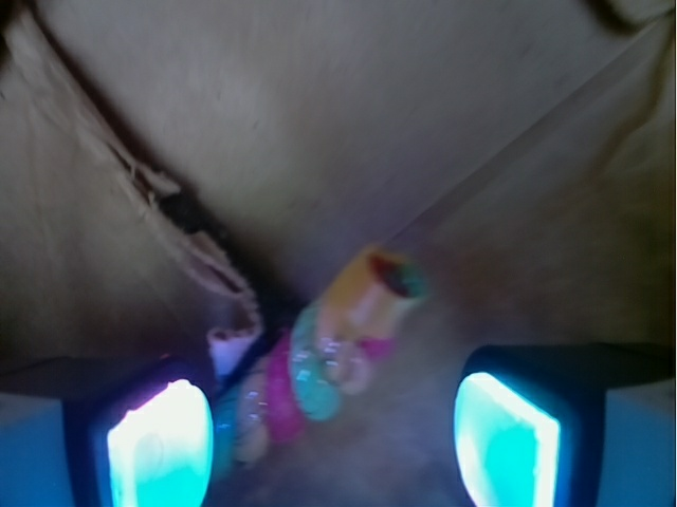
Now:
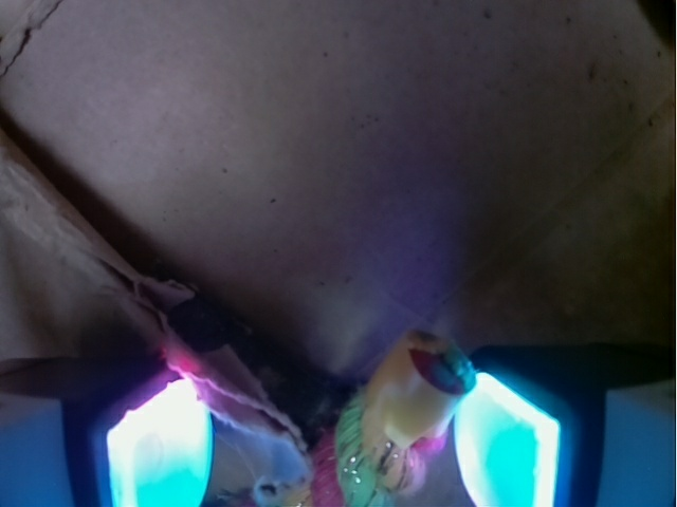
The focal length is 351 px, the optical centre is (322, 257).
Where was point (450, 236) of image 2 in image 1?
[402, 172]
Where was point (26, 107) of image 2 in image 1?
[68, 27]
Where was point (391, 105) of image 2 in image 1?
[359, 54]
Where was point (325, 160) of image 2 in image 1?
[301, 94]
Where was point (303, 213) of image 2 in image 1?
[279, 139]
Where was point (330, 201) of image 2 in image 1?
[303, 130]
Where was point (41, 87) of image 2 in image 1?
[83, 12]
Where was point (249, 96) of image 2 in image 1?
[245, 36]
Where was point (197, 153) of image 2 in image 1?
[198, 78]
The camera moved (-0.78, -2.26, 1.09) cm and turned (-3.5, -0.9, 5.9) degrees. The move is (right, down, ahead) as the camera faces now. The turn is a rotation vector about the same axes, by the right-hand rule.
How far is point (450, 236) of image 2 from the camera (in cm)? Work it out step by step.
Match in image 1: (402, 172)
Lens distortion: small
Corrected for the turn = (402, 172) rotated by (3.5, 0.9, -5.9) degrees = (399, 140)
Disparity in y = 140 - 236 = -96 px
Pixels from centre = 140 - 257 = -117 px
Depth = (focal length · move down - pixels from centre · move ahead) / disparity = (351 · (-2.26) - (-117) · 1.09) / (-96) = (-793.26 - (-127.53)) / (-96) = -665.73 / (-96) = 6.9 cm
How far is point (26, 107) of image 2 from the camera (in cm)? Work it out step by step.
Match in image 1: (68, 27)
Lens distortion: too large to triangulate
Depth ≈ 5.7 cm
